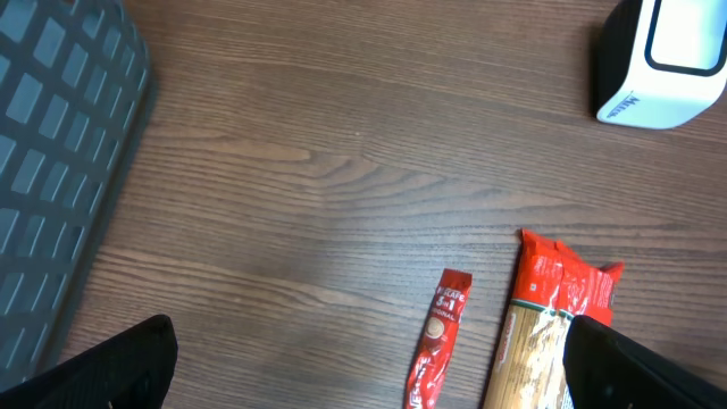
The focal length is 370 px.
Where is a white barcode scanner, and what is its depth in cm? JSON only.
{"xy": [662, 51], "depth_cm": 32.0}
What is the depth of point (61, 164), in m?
0.255
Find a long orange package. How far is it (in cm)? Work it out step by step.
Location: (425, 382)
Edge pixels: (422, 336), (454, 346)
Apparent size = √((454 − 422)² + (346 − 336)²) = 34 px
Actual size ≈ 2.7 cm
Depth = focal length × actual size / apparent size = 370 × 2.7 / 34 = 29.4 cm
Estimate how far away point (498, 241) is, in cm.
34.5
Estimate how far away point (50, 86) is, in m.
0.233
